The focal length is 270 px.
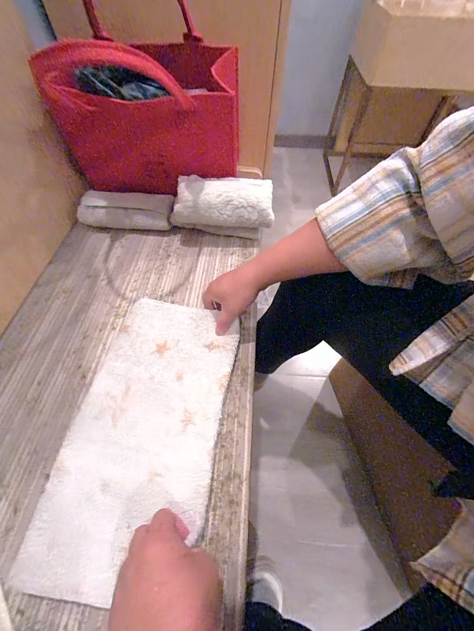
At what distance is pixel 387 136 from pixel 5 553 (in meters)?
1.910

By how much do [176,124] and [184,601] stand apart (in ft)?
1.836

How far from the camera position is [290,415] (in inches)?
29.66

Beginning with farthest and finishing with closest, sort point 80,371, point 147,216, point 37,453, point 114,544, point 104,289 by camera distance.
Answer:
point 147,216, point 104,289, point 80,371, point 37,453, point 114,544

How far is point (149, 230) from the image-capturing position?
21.18 inches

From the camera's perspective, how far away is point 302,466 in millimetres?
672

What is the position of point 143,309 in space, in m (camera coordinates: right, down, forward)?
(-0.144, -0.010, 0.412)

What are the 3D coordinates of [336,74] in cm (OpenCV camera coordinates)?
(47.5, -115.3, 127.6)

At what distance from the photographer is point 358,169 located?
53.59 inches

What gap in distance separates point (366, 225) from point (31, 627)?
49.3cm

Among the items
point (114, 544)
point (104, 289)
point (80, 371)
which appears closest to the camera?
point (114, 544)

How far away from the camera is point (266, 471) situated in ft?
2.286

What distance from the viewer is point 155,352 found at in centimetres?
37.9

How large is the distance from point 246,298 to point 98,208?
1.184 ft

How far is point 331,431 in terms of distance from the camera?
0.720m

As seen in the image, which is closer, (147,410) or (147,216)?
(147,410)

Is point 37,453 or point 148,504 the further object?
point 37,453

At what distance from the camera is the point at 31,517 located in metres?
0.283

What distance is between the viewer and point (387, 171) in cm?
26.7

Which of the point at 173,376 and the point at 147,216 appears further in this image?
the point at 147,216

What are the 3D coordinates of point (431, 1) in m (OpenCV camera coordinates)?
(0.752, -1.214, 1.032)

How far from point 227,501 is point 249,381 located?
14.0cm

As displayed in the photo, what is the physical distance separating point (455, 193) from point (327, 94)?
1532mm
